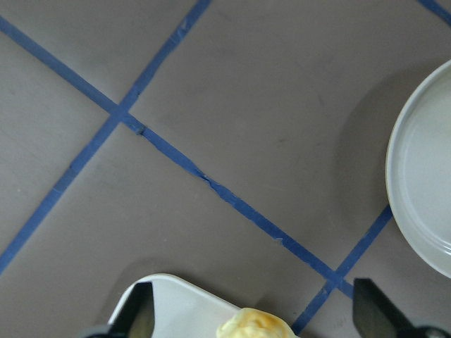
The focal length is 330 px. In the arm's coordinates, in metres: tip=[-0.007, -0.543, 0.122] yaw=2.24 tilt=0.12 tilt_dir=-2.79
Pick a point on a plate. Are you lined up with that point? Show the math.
Plate: at (418, 153)
Spot straight below the gripper: (236, 237)
Error right in the picture: about 0.149 m
Error up in the picture: about 0.067 m
Picture right, in the arm's axes = (cos(yaw), sin(yaw)) = (cos(2.24), sin(2.24)) = (-0.620, 0.784)
Picture up, in the arm's axes = (-sin(yaw), cos(yaw)) = (-0.784, -0.620)
Move = error right * picture right + error up * picture up = 0.149 * (-0.620, 0.784) + 0.067 * (-0.784, -0.620) = (-0.145, 0.075) m
New position = tip + move = (-0.007, -0.543) + (-0.145, 0.075) = (-0.152, -0.468) m
Length of the move = sqrt((-0.145)^2 + 0.075^2) = 0.163 m
Lined up (within 0.02 m)? 0.163 >= 0.02, so no
